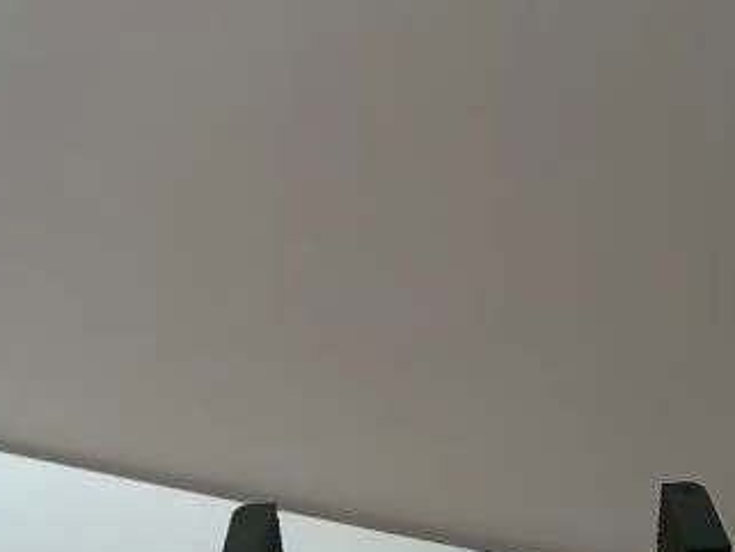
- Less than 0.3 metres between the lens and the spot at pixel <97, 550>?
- no
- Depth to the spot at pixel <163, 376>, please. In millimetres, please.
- approximately 548 millimetres
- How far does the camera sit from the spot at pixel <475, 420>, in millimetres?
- approximately 483 millimetres
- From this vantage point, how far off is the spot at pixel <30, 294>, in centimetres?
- approximately 56.8 centimetres
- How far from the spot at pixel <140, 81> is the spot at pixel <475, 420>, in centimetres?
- approximately 25.9 centimetres
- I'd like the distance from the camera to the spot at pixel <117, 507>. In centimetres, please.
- approximately 48.9 centimetres
